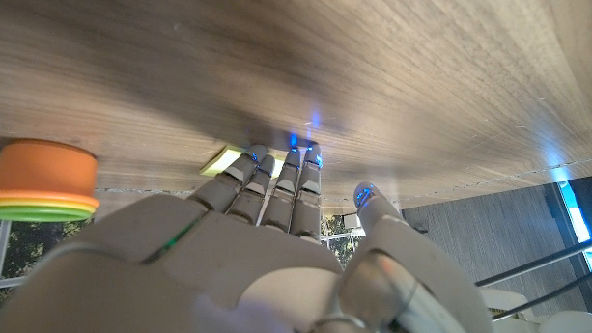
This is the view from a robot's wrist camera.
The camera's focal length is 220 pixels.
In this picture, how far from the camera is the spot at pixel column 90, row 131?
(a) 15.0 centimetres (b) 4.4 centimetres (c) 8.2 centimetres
(a)
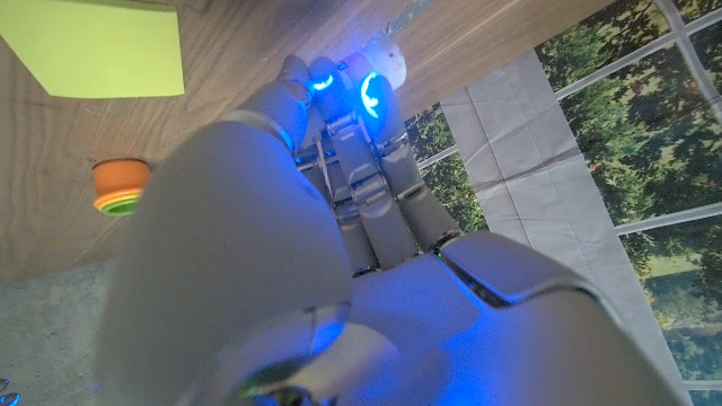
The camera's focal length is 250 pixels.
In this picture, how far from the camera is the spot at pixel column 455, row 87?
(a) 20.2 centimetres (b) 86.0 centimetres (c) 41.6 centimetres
(c)
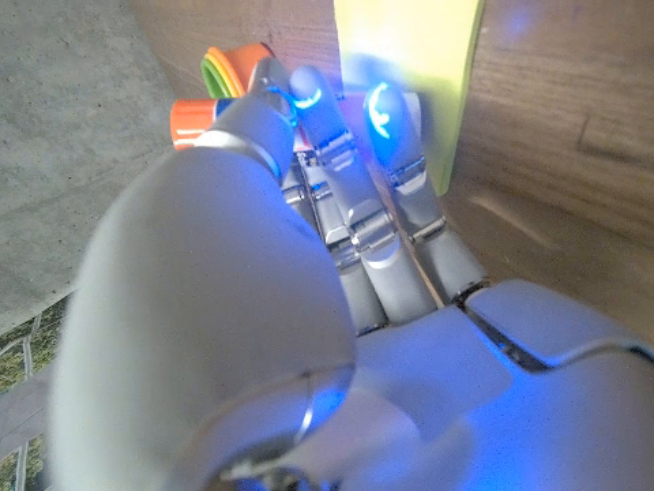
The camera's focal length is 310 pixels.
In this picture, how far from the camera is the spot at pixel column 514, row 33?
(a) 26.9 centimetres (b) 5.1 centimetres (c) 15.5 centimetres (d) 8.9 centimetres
(d)
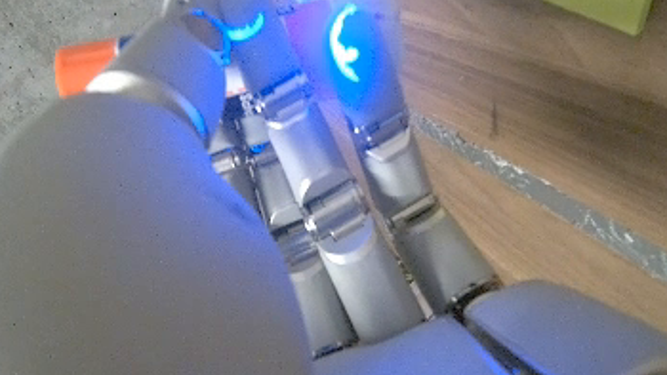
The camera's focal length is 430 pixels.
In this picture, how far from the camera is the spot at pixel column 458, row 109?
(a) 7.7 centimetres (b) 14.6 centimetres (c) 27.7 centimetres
(c)
